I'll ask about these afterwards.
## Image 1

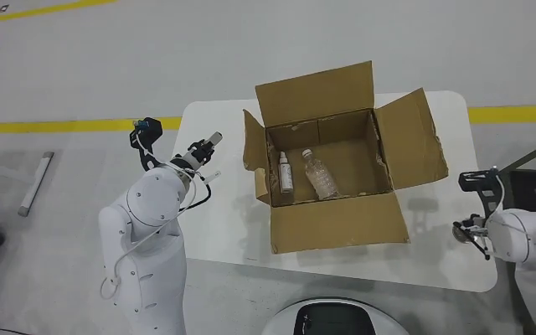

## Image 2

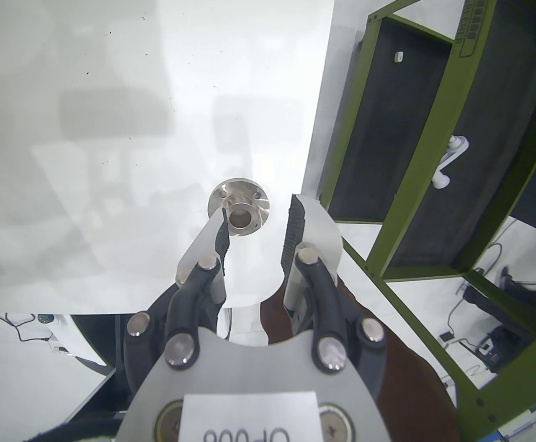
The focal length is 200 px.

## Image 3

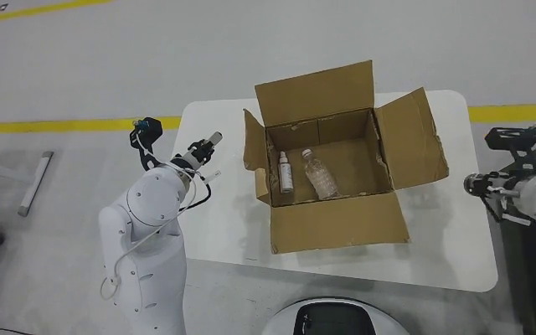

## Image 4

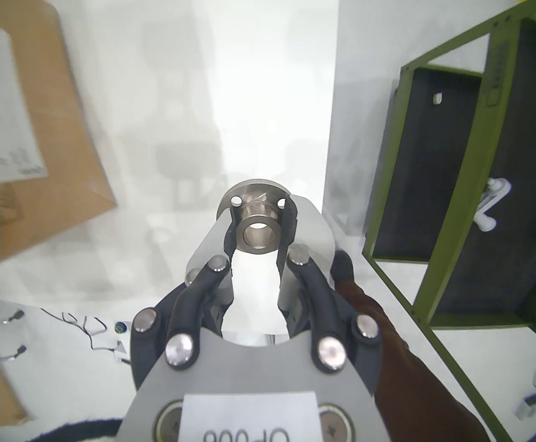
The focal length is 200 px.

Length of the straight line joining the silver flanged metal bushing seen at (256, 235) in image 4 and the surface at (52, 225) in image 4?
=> 206 mm
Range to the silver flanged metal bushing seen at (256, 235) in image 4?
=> 141 mm
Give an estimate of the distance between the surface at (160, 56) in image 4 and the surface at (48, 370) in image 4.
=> 2432 mm
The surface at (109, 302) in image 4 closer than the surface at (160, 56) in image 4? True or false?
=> false
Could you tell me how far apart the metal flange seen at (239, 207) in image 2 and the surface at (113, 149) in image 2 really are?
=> 107 mm
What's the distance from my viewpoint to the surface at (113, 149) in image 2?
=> 151 mm
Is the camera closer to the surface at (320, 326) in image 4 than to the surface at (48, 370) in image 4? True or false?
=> true
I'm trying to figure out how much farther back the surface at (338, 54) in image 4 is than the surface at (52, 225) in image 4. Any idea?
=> 475 mm
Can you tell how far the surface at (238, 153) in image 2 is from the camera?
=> 165 mm
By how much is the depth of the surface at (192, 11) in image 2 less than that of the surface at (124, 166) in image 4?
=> 121 mm
